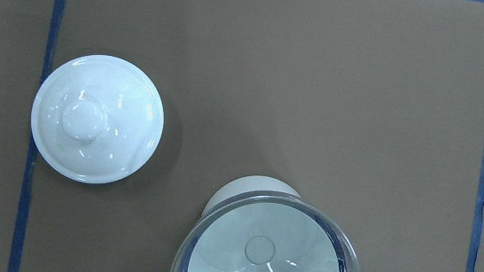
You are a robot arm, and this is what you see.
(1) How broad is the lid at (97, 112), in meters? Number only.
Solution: 0.10
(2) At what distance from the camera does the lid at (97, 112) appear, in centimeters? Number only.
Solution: 33
